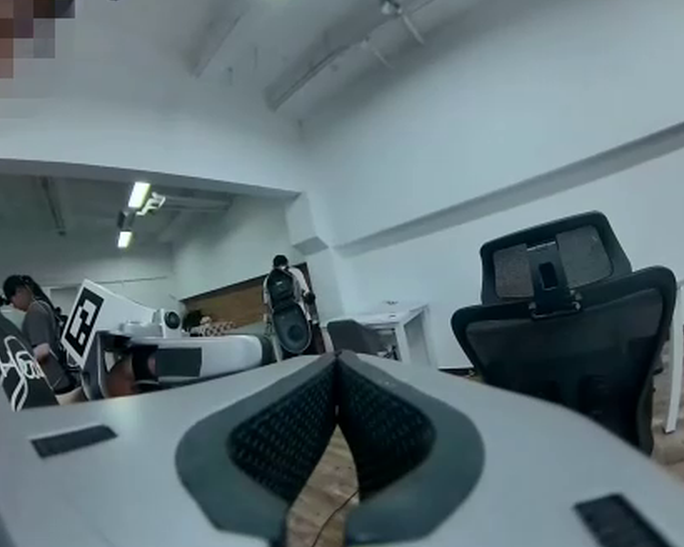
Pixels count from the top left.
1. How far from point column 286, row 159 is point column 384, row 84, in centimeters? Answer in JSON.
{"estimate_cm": 122.7}
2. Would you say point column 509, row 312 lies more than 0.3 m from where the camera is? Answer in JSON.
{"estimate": true}
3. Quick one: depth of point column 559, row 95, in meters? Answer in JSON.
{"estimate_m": 1.121}
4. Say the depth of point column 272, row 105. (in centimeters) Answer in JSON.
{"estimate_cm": 224.2}
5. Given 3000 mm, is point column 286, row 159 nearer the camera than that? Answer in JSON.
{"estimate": true}
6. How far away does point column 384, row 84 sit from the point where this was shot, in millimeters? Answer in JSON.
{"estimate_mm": 1886}
